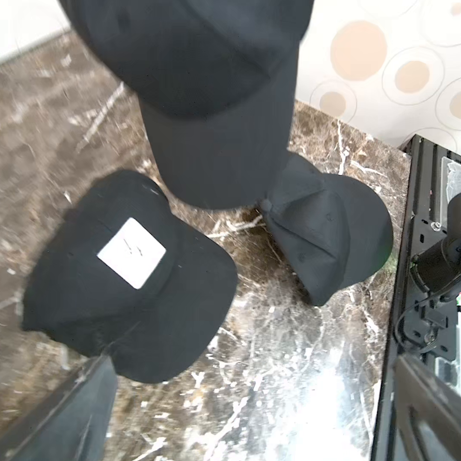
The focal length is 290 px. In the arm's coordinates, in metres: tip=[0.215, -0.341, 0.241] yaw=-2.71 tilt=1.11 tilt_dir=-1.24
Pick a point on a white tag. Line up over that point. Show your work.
White tag: at (133, 253)
Spot straight below the gripper: (207, 412)
Gap right in the picture ≈ -0.088 m
Gap up in the picture ≈ 0.121 m
Picture right, in the arm's axes = (cos(yaw), sin(yaw)) = (cos(-2.71), sin(-2.71)) = (-0.908, -0.418)
Picture up, in the arm's axes = (-sin(yaw), cos(yaw)) = (0.418, -0.908)
Move = gap right × picture right + gap up × picture up = -0.088 × (-0.908, -0.418) + 0.121 × (0.418, -0.908) = (0.130, -0.073) m
New position = tip + move = (0.215, -0.341) + (0.130, -0.073) = (0.345, -0.414) m
Length of the move = √(0.130² + (-0.073)²) = 0.149 m
Lined up before moving (within 0.02 m)? 0.149 ≥ 0.02, so no
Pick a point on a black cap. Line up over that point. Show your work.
Black cap: at (130, 292)
Spot straight below the gripper: (207, 412)
Gap right in the picture ≈ -0.086 m
Gap up in the picture ≈ 0.089 m
Picture right, in the arm's axes = (cos(yaw), sin(yaw)) = (cos(-2.71), sin(-2.71)) = (-0.908, -0.418)
Picture up, in the arm's axes = (-sin(yaw), cos(yaw)) = (0.418, -0.908)
Move = gap right × picture right + gap up × picture up = -0.086 × (-0.908, -0.418) + 0.089 × (0.418, -0.908) = (0.115, -0.045) m
New position = tip + move = (0.215, -0.341) + (0.115, -0.045) = (0.330, -0.386) m
Length of the move = √(0.115² + (-0.045)²) = 0.123 m
Lined up before moving (within 0.02 m)? 0.123 ≥ 0.02, so no
